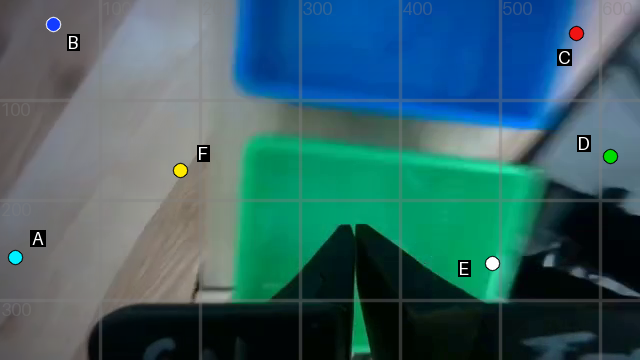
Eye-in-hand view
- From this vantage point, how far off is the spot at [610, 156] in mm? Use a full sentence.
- The spot at [610, 156] is at a depth of 326 millimeters.
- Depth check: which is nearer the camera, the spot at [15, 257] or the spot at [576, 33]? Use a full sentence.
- Of the spot at [15, 257] and the spot at [576, 33], nearest the camera position is the spot at [15, 257].
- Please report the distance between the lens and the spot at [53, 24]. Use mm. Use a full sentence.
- The spot at [53, 24] sits 211 millimeters from the camera.
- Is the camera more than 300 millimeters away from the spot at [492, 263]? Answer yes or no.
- No.
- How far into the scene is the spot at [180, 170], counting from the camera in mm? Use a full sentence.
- From the lens, the spot at [180, 170] is about 249 millimeters away.
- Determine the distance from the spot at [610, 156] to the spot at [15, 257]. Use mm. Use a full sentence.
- From the spot at [610, 156] to the spot at [15, 257] it is 539 millimeters.
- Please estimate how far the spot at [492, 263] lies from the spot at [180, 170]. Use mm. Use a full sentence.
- Taking depth into account, the spot at [492, 263] and the spot at [180, 170] are 225 millimeters apart.
